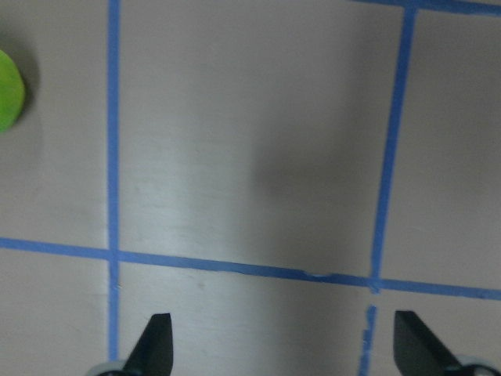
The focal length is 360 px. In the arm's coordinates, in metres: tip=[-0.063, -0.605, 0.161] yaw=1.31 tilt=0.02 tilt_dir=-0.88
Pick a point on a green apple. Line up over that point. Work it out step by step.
Green apple: pixel (11, 81)
Going straight down, the gripper lands at: (269, 229)
Offset right in the picture ≈ -0.204 m
Offset up in the picture ≈ 0.131 m
Picture right, in the arm's axes = (cos(yaw), sin(yaw)) = (cos(1.31), sin(1.31)) = (0.258, 0.966)
Picture up, in the arm's axes = (-sin(yaw), cos(yaw)) = (-0.966, 0.258)
Move = offset right · picture right + offset up · picture up = -0.204 · (0.258, 0.966) + 0.131 · (-0.966, 0.258) = (-0.179, -0.163) m
Goal = tip + move = (-0.063, -0.605) + (-0.179, -0.163) = (-0.242, -0.768) m
Length of the move = √((-0.179)² + (-0.163)²) = 0.242 m
Lined up before the move (within 0.02 m)? 0.242 ≥ 0.02, so no
